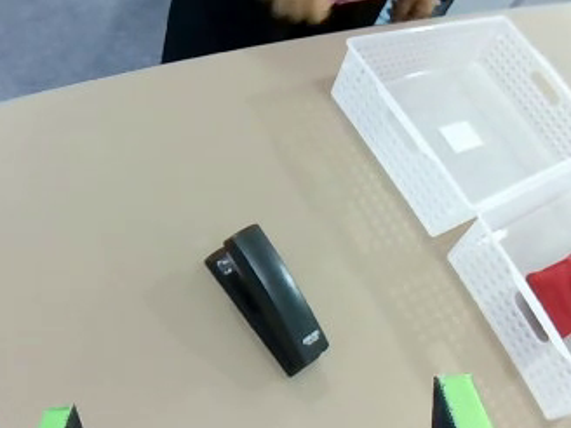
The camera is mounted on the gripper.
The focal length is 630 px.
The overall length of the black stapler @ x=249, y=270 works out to 11.2 centimeters.
